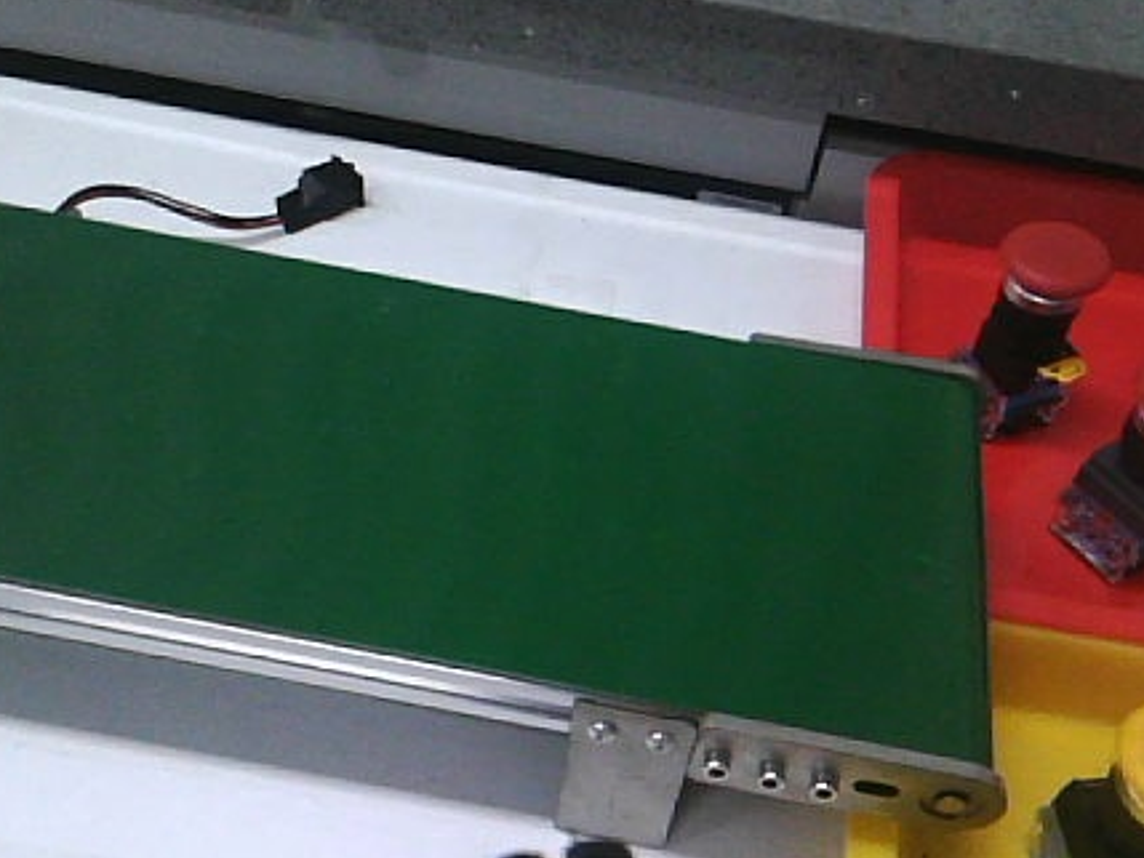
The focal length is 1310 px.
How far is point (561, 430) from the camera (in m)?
0.40
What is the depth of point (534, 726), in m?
0.35
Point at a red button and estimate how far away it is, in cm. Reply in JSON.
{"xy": [1054, 257], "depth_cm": 46.0}
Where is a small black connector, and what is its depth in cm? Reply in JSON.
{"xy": [332, 185], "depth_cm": 56.0}
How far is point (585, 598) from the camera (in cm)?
36.2
